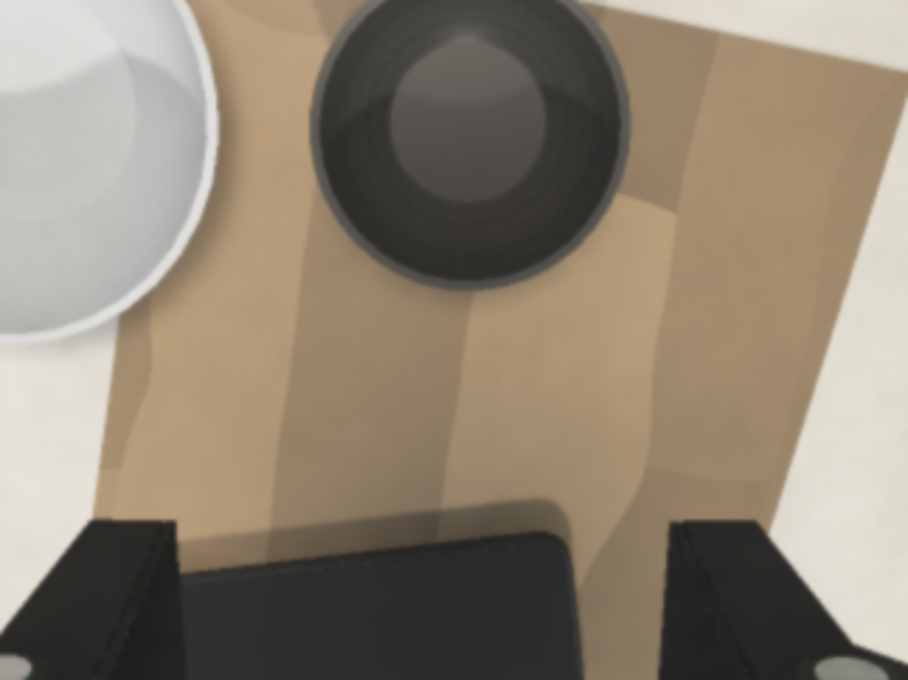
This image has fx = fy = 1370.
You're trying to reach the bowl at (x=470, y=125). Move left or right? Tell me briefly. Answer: Confirmed: right.
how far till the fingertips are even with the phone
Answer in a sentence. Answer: I'd say 31.2 cm.
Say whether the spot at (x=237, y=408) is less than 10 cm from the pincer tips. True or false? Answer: False
